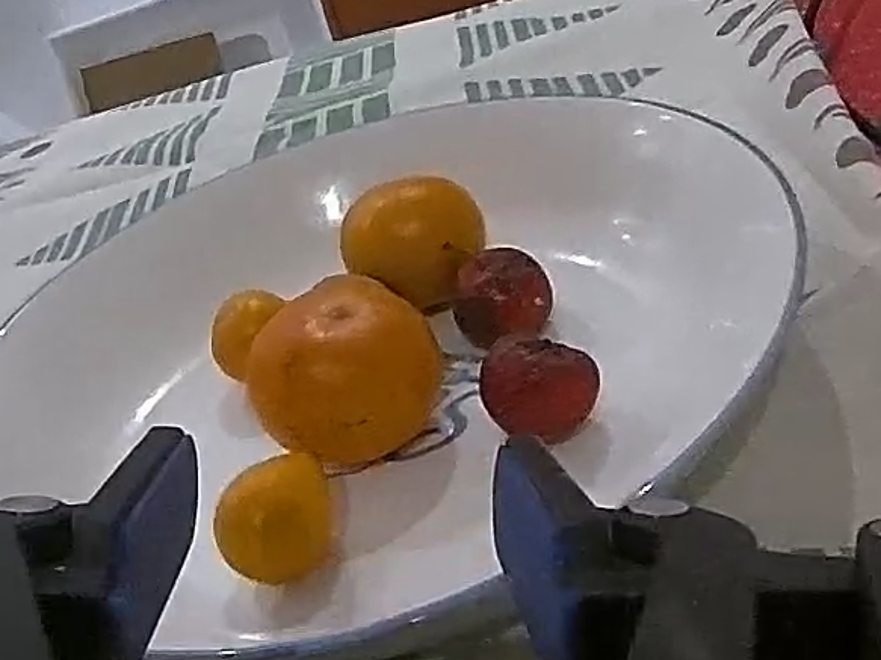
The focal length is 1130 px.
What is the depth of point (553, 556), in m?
0.097
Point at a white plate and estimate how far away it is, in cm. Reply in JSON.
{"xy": [664, 228], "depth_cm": 26.7}
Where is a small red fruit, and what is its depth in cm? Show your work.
Position in the image: (503, 289)
Edges: (451, 308), (549, 282)
Size in pixels = sqrt((549 - 451)**2 + (308 - 282)**2) = 101 px
Actual size ~ 2.5 cm
Distance from the camera = focal length * actual size / size in pixels = 1130 * 2.5 / 101 = 28.0 cm
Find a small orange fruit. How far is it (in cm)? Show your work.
Position in the image: (277, 508)
Edges: (216, 541), (331, 502)
Size in pixels = sqrt((331 - 216)**2 + (541 - 502)**2) = 121 px
Actual size ~ 2.5 cm
Distance from the camera = focal length * actual size / size in pixels = 1130 * 2.5 / 121 = 23.3 cm
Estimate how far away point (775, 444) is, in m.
0.215
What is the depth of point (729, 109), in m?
0.347
